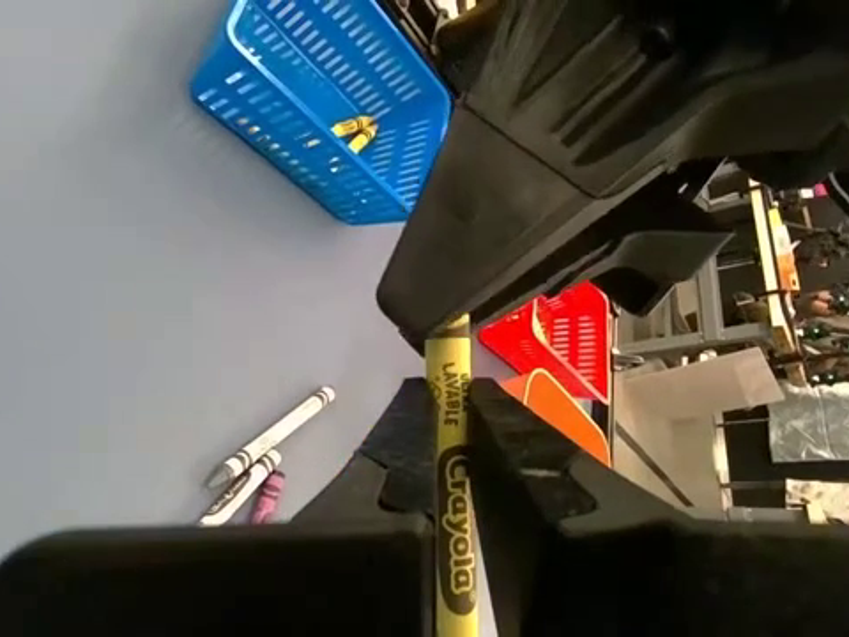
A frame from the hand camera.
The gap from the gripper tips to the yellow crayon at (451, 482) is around 1.6 cm.
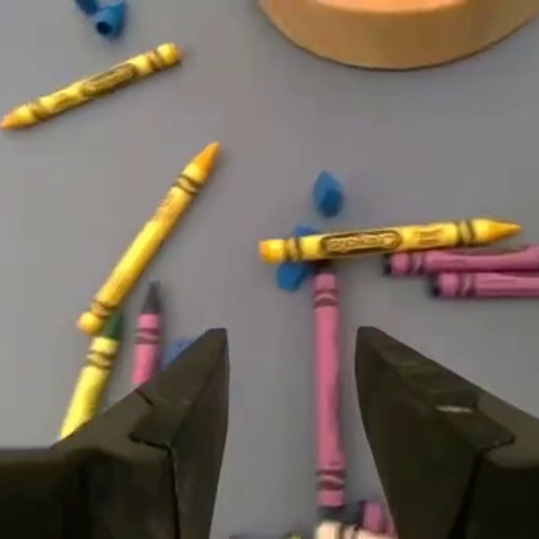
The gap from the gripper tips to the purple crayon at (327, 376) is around 6.5 cm.
